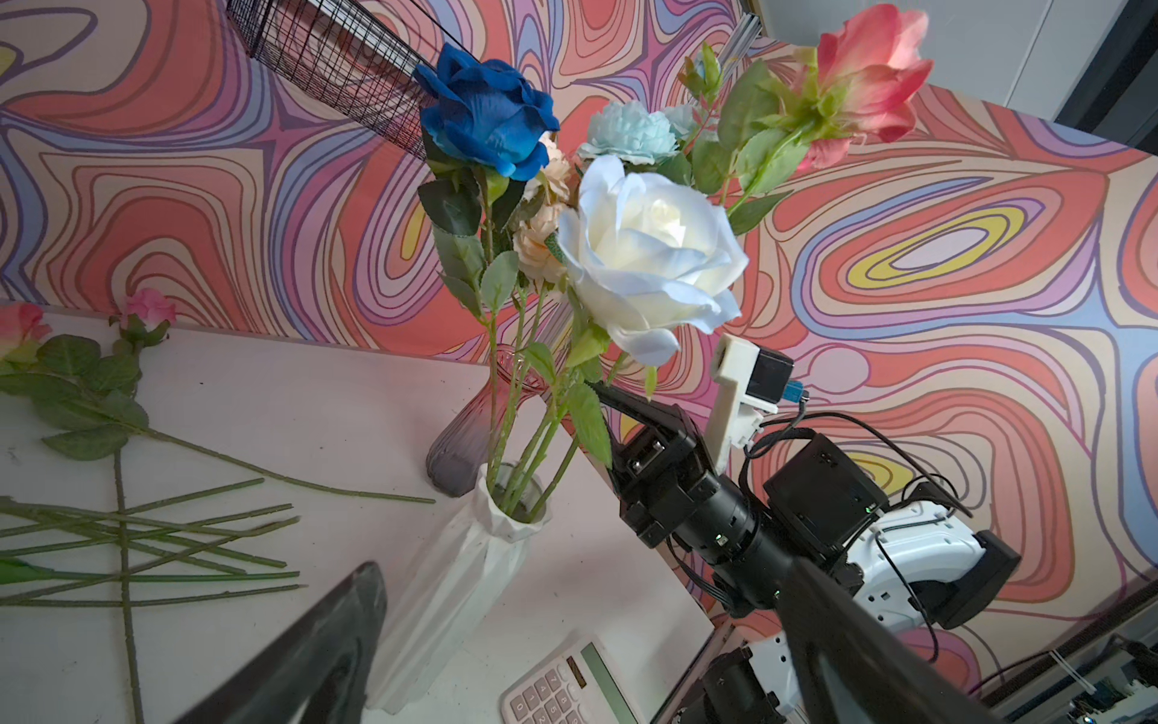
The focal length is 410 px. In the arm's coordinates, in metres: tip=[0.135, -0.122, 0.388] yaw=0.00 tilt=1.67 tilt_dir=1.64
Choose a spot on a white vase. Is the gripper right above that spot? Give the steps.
White vase: pixel (468, 564)
Going straight down, the gripper lands: below the picture
Offset right in the picture ≈ 0.027 m
Offset up in the picture ≈ 0.179 m
Picture right, in the arm's axes = (cos(yaw), sin(yaw)) = (cos(0.00), sin(0.00)) = (1.000, 0.000)
Picture up, in the arm's axes = (-sin(yaw), cos(yaw)) = (0.000, 1.000)
Move = offset right × picture right + offset up × picture up = 0.027 × (1.000, 0.000) + 0.179 × (0.000, 1.000) = (0.027, 0.179) m
New position = tip + move = (0.135, -0.122) + (0.027, 0.179) = (0.162, 0.057) m
Length of the move = √(0.027² + 0.179²) = 0.181 m
Lined up (within 0.02 m)? 0.181 ≥ 0.02, so no
